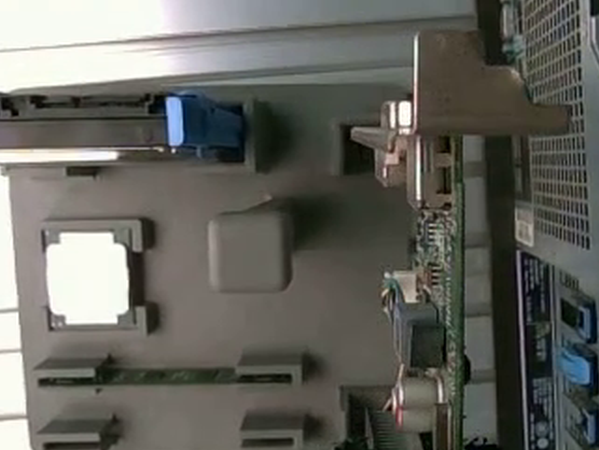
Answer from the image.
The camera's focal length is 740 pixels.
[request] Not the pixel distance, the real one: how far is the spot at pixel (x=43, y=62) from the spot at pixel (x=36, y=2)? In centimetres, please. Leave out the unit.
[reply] 3.2
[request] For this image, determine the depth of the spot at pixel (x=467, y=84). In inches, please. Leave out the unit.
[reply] 4.7
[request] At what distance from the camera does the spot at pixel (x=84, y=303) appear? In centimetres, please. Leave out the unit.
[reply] 40.7
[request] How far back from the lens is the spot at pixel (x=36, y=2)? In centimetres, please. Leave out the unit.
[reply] 41.8
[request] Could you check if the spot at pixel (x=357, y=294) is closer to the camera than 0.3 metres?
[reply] no
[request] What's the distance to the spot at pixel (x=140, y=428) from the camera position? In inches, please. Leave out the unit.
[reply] 16.8
